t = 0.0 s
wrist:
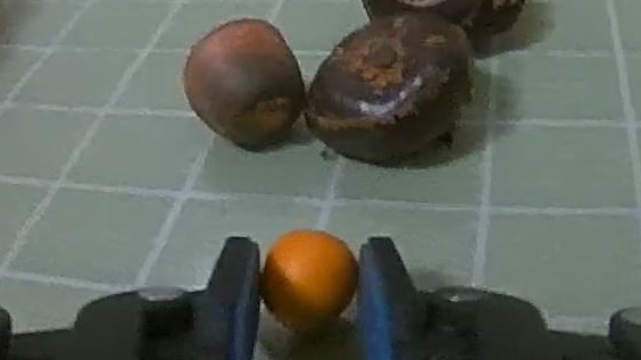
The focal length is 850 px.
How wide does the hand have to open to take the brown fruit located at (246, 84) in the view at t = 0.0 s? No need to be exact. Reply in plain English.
Somewhere near 29 mm.
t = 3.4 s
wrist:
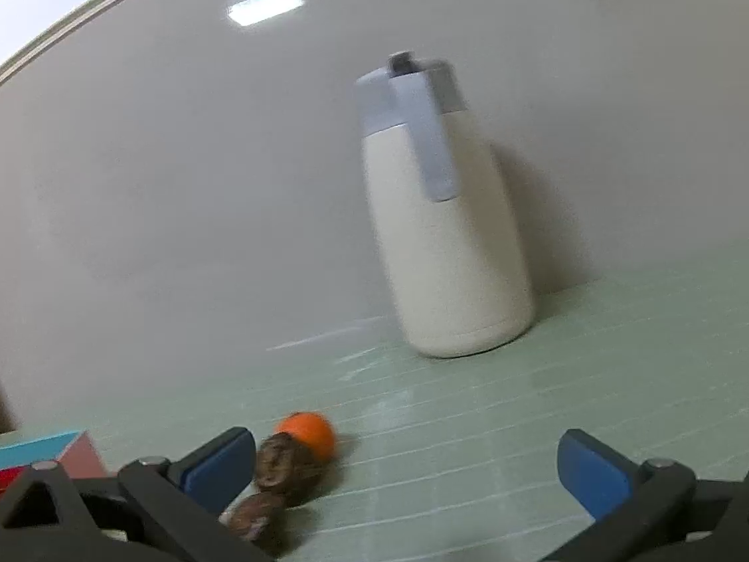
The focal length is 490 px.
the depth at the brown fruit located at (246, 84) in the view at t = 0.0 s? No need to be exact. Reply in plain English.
Roughly 203 mm.
